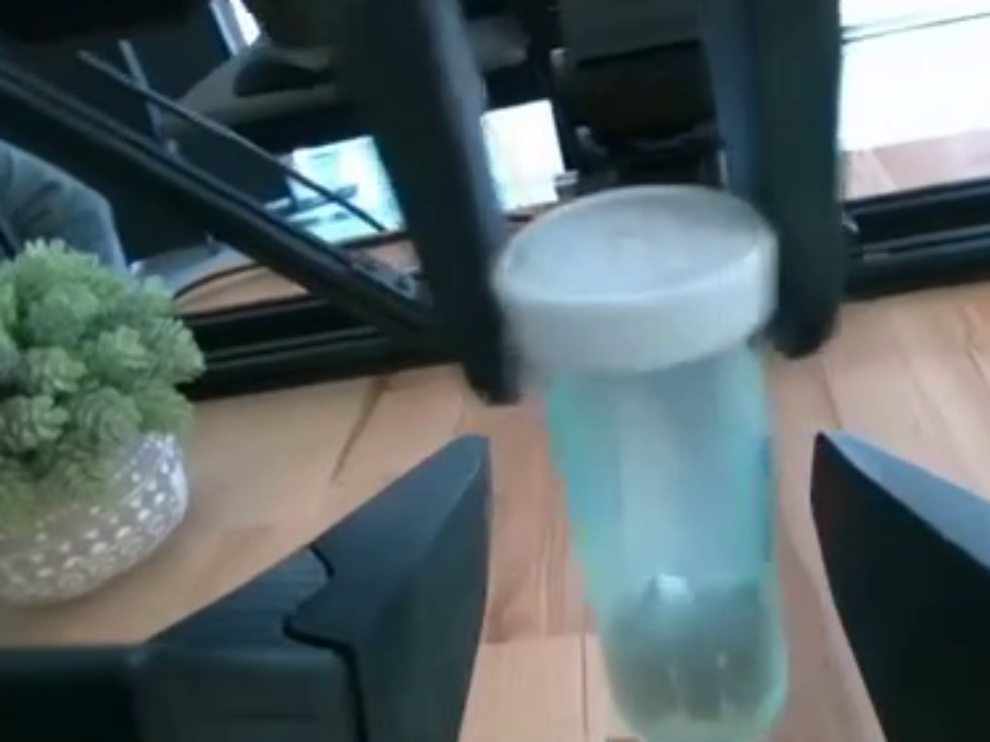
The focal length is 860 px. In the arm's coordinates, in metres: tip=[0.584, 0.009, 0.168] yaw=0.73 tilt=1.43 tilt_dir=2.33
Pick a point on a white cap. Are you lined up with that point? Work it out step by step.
White cap: at (634, 281)
Going straight down, the gripper lands: below the picture
Gap right in the picture ≈ 0.001 m
Gap up in the picture ≈ -0.020 m, ignoring height (the point only appears above the landing spot because of the viewpoint)
Picture right, in the arm's axes = (cos(yaw), sin(yaw)) = (cos(0.73), sin(0.73)) = (0.745, 0.667)
Picture up, in the arm's axes = (-sin(yaw), cos(yaw)) = (-0.667, 0.745)
Move = gap right * picture right + gap up * picture up = 0.001 * (0.745, 0.667) + (-0.020) * (-0.667, 0.745) = (0.014, -0.014) m
Goal = tip + move = (0.584, 0.009) + (0.014, -0.014) = (0.598, -0.005) m
Distance to move = sqrt(0.014^2 + (-0.014)^2) = 0.01980 m
Lined up (within 0.02 m)? 0.01980 < 0.02, so yes
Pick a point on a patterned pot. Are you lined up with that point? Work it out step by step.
Patterned pot: at (43, 566)
Going straight down, the gripper lands: below the picture
Gap right in the picture ≈ -0.252 m
Gap up in the picture ≈ 0.157 m
Picture right, in the arm's axes = (cos(yaw), sin(yaw)) = (cos(0.73), sin(0.73)) = (0.745, 0.667)
Picture up, in the arm's axes = (-sin(yaw), cos(yaw)) = (-0.667, 0.745)
Move = gap right * picture right + gap up * picture up = -0.252 * (0.745, 0.667) + 0.157 * (-0.667, 0.745) = (-0.292, -0.051) m
Goal = tip + move = (0.584, 0.009) + (-0.292, -0.051) = (0.292, -0.042) m
Distance to move = sqrt((-0.292)^2 + (-0.051)^2) = 0.296 m
Lined up (within 0.02 m)? 0.296 >= 0.02, so no
